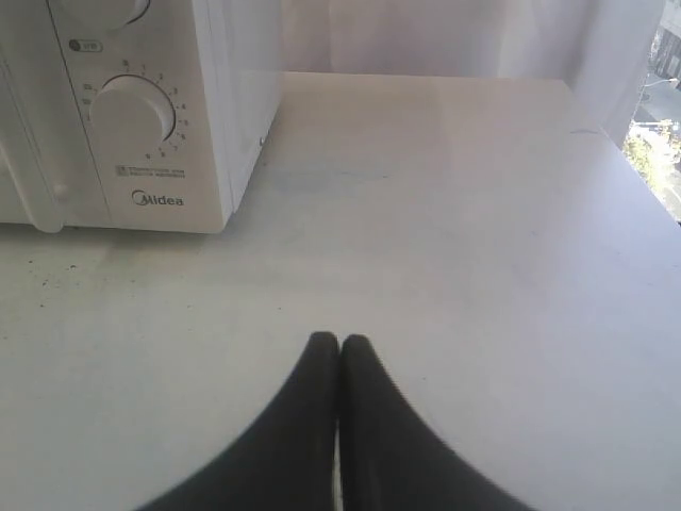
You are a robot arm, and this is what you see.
Weighing the spot at pixel <364, 47> against the spot at pixel <428, 286> for camera distance, the nearer is the spot at pixel <428, 286>.
The camera sees the spot at pixel <234, 208> at a depth of 0.421 m.
The real-world distance between the spot at pixel <428, 286> and the spot at pixel <90, 294> is approximately 0.238 m.
The range from the camera to the spot at pixel <525, 35> is 0.737 m.
